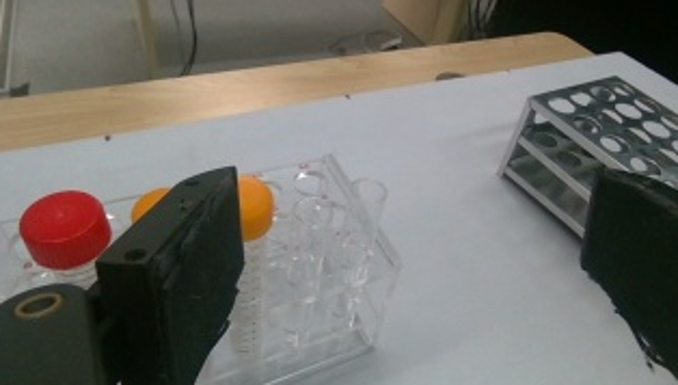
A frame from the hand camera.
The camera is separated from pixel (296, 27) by 202.3 cm.
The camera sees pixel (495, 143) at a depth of 40.1 cm.
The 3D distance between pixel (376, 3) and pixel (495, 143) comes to 211.1 cm.
